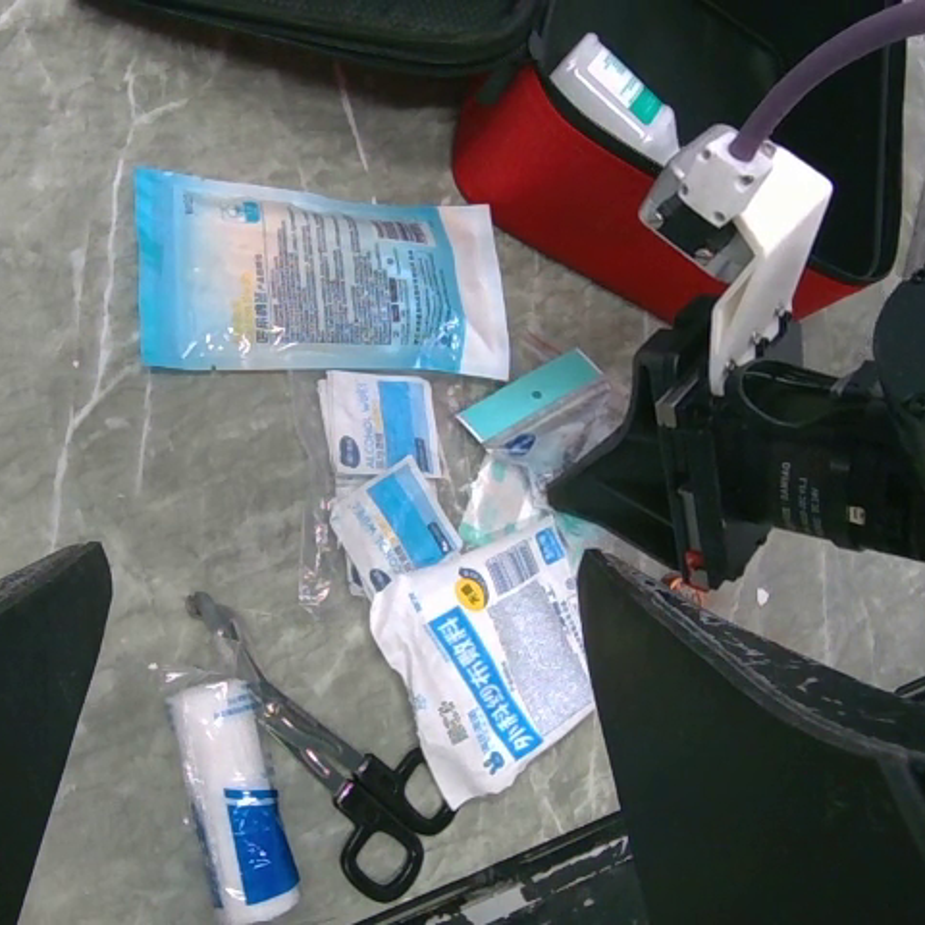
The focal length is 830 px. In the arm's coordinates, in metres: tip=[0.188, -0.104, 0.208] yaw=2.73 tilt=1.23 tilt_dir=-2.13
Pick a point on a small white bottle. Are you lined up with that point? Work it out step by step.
Small white bottle: pixel (594, 78)
Where the gripper would land if it went straight down: (154, 652)
Gap right in the picture ≈ 0.186 m
Gap up in the picture ≈ 0.295 m
Picture right, in the arm's axes = (cos(yaw), sin(yaw)) = (cos(2.73), sin(2.73)) = (-0.916, 0.400)
Picture up, in the arm's axes = (-sin(yaw), cos(yaw)) = (-0.400, -0.916)
Move = gap right * picture right + gap up * picture up = 0.186 * (-0.916, 0.400) + 0.295 * (-0.400, -0.916) = (-0.288, -0.196) m
Goal = tip + move = (0.188, -0.104) + (-0.288, -0.196) = (-0.100, -0.300) m
Length of the move = sqrt((-0.288)^2 + (-0.196)^2) = 0.348 m
Lined up (within 0.02 m)? 0.348 >= 0.02, so no
